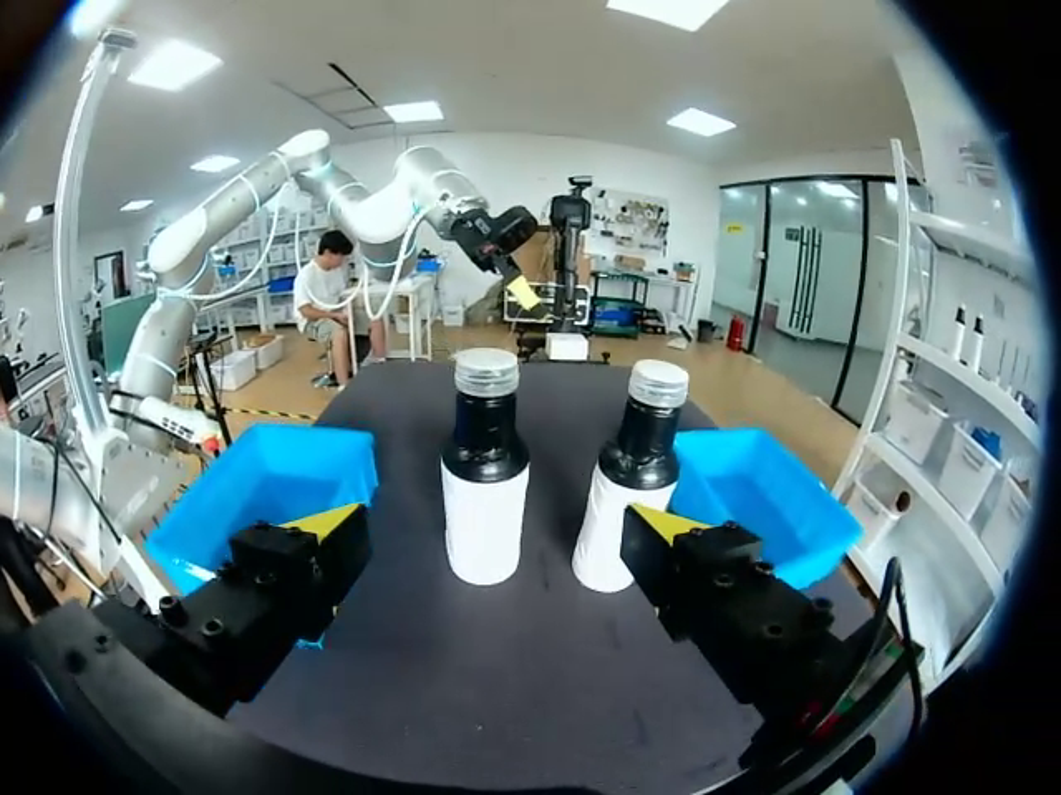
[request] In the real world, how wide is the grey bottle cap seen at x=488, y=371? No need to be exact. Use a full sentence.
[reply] To grasp the grey bottle cap seen at x=488, y=371, the gripper must open about 4 centimetres.
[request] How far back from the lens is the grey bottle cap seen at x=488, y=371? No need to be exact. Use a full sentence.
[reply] Looking through the camera, the grey bottle cap seen at x=488, y=371 is about 20 centimetres away.
